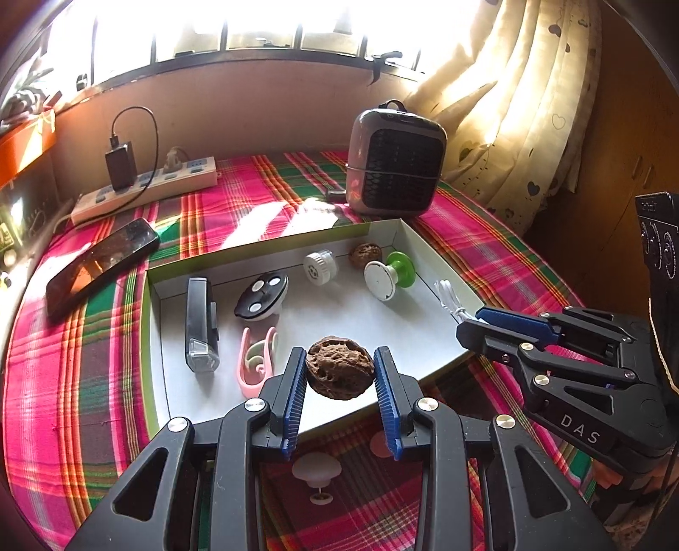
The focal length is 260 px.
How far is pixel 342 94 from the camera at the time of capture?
42.6cm

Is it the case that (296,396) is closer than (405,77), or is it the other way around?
(296,396)

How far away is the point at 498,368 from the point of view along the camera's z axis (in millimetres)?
189

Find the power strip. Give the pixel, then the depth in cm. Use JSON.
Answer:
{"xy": [185, 182], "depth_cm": 30.4}

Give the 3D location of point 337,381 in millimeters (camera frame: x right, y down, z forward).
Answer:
(-1, 39, 105)

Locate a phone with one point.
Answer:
[99, 267]

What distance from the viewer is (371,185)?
11.02 inches

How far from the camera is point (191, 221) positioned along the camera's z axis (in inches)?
10.38

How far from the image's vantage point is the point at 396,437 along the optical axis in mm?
70

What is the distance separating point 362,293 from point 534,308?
0.22 m

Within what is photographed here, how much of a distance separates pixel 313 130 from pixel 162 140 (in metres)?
0.31

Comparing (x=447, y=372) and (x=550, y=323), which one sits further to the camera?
(x=447, y=372)

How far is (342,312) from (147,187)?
326 mm

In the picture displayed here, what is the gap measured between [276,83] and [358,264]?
41.1 centimetres

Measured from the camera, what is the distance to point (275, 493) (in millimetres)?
111

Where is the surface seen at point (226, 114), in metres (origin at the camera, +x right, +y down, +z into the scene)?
(-0.211, -0.326, 0.376)

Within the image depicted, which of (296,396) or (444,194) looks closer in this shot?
(296,396)

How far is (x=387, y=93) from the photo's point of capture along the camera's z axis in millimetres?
447

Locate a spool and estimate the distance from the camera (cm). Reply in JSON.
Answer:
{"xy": [388, 276], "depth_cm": 20.2}

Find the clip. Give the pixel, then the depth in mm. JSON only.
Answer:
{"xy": [256, 358], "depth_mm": 154}

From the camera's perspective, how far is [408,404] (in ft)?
0.26

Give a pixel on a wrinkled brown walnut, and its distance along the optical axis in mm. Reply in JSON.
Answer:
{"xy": [365, 253], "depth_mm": 226}

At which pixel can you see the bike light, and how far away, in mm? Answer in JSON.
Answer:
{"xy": [200, 326], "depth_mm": 148}
